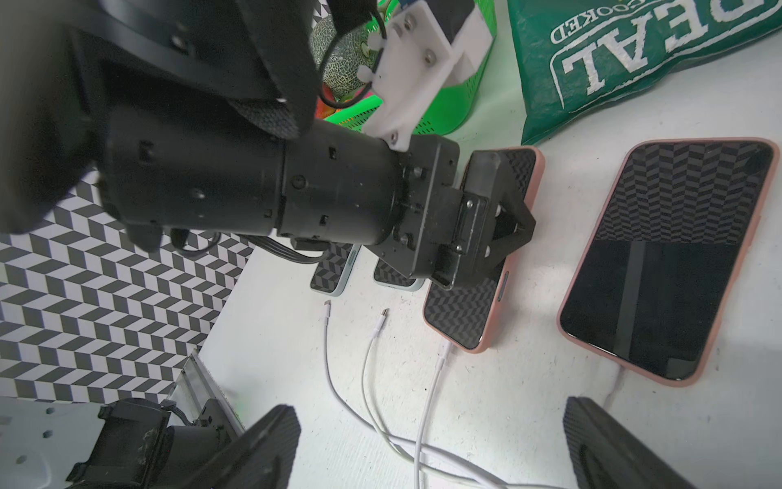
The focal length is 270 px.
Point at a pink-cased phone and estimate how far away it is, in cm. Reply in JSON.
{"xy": [636, 226], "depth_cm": 17.7}
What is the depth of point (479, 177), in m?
0.135
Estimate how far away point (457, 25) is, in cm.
14.0
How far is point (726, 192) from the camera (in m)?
0.157
